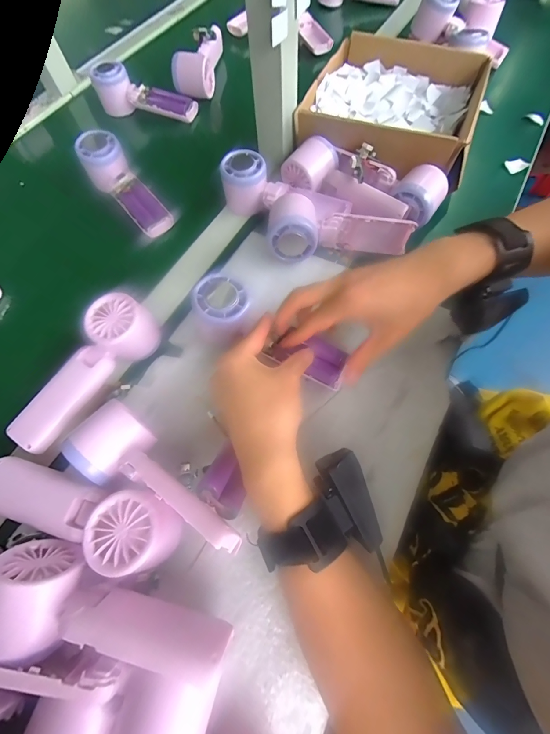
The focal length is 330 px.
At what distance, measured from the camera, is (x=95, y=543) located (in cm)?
22.7

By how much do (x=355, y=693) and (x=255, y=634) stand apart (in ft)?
0.27

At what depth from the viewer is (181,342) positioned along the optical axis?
347mm

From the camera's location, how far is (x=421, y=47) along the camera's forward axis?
0.45 m

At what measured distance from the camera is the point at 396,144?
0.39m

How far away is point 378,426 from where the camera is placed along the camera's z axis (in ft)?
1.00

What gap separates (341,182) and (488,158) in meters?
0.24

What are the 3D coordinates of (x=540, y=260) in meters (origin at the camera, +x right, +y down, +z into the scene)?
(0.241, -0.096, 0.296)

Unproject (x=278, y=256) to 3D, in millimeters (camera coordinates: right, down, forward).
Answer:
(4, -127, 373)

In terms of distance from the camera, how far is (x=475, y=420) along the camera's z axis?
1.330 ft

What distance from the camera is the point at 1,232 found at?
1.691ft

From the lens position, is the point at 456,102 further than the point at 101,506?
Yes

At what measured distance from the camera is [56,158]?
0.59 metres

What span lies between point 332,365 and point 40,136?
2.168 ft

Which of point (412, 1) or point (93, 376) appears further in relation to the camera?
point (412, 1)

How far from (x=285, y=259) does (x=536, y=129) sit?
0.45 m

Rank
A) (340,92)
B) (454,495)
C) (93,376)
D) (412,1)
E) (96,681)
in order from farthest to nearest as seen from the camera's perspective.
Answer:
1. (412,1)
2. (340,92)
3. (454,495)
4. (93,376)
5. (96,681)

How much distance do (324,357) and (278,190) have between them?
233mm

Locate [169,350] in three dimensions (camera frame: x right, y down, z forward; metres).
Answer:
(-0.112, -0.018, 0.346)

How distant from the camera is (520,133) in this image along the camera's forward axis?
48.4cm

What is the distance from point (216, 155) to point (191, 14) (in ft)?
1.36

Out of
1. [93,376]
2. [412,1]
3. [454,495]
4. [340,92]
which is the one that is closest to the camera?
[93,376]
